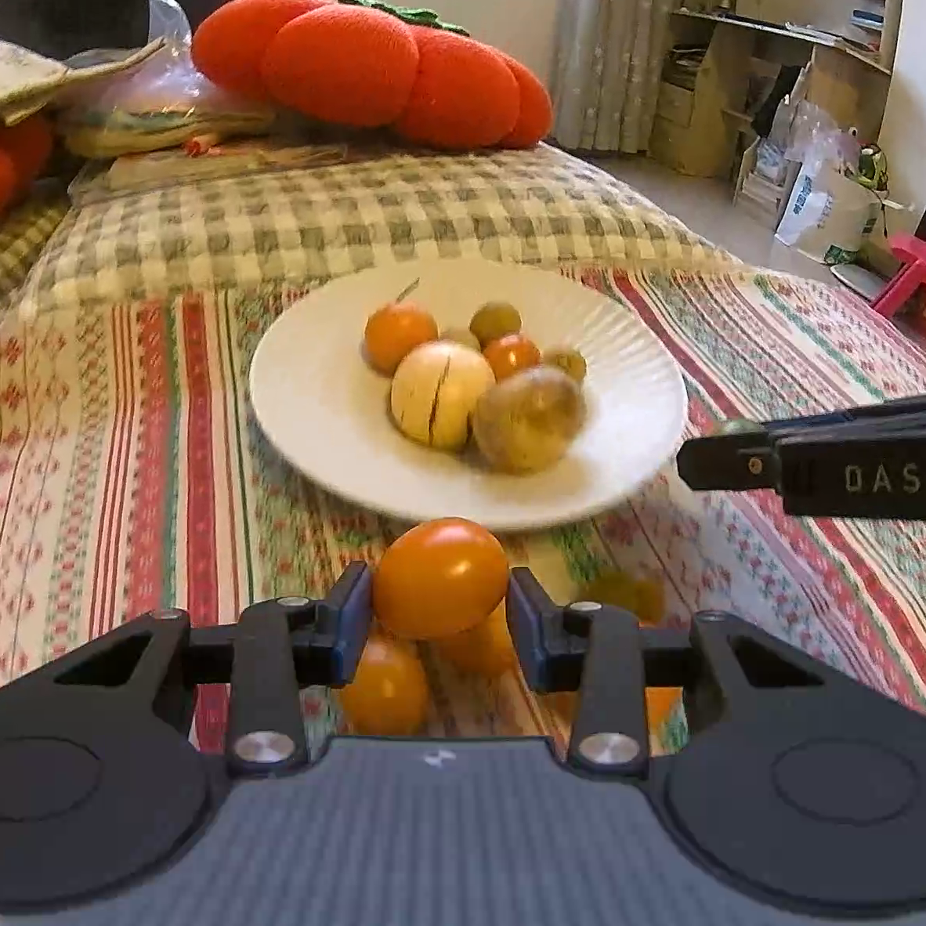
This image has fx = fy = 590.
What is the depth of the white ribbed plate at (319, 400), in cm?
27.9
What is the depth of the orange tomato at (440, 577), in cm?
15.5
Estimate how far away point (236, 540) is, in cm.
24.8
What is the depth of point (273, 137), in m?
0.493
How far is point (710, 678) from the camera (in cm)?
7.5
